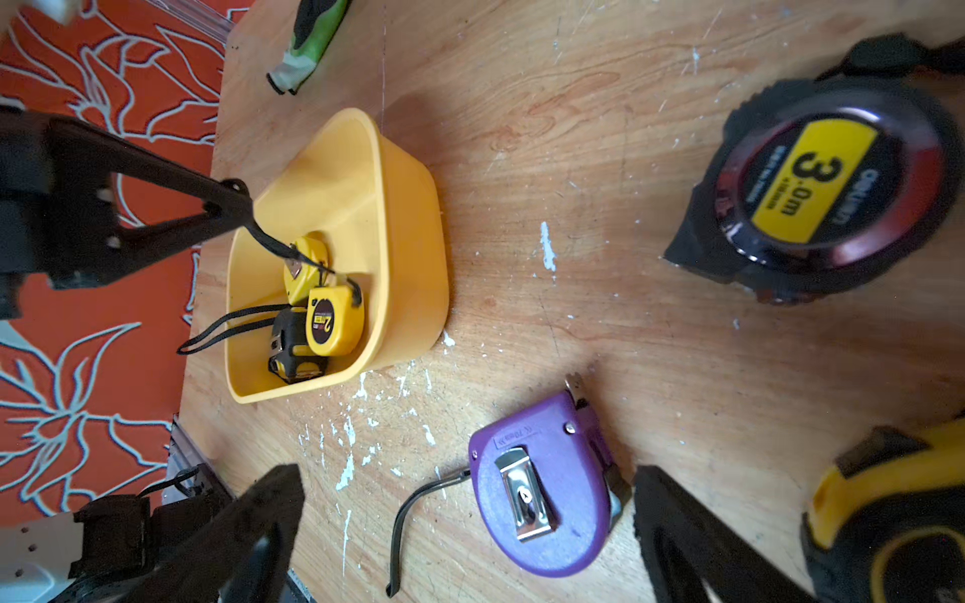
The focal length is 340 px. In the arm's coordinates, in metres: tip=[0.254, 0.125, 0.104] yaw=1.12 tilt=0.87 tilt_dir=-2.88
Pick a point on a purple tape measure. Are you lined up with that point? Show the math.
Purple tape measure: at (537, 490)
Where the gripper would land if it went straight down: (566, 441)
Gap right in the image ≈ -0.013 m
Gap up in the image ≈ -0.021 m
Image right, in the arm's axes = (cos(yaw), sin(yaw)) = (cos(1.12), sin(1.12)) = (0.436, 0.900)
Image up, in the arm's axes = (-sin(yaw), cos(yaw)) = (-0.900, 0.436)
Move = gap right × image right + gap up × image up = -0.013 × (0.436, 0.900) + (-0.021) × (-0.900, 0.436) = (0.013, -0.021) m
New position = tip + move = (0.254, 0.125) + (0.013, -0.021) = (0.267, 0.104) m
Distance to move = √(0.013² + (-0.021)²) = 0.025 m
Lined up (within 0.02 m)? 0.025 ≥ 0.02, so no
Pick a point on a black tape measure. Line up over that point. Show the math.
Black tape measure: at (286, 339)
Where the gripper would land if it went straight down: (566, 441)
Gap right in the image ≈ -0.252 m
Gap up in the image ≈ 0.043 m
Image right, in the arm's axes = (cos(yaw), sin(yaw)) = (cos(1.12), sin(1.12)) = (0.436, 0.900)
Image up, in the arm's axes = (-sin(yaw), cos(yaw)) = (-0.900, 0.436)
Move = gap right × image right + gap up × image up = -0.252 × (0.436, 0.900) + 0.043 × (-0.900, 0.436) = (-0.149, -0.208) m
New position = tip + move = (0.254, 0.125) + (-0.149, -0.208) = (0.105, -0.083) m
Distance to move = √((-0.149)² + (-0.208)²) = 0.256 m
Lined up already (within 0.02 m)? 0.256 ≥ 0.02, so no
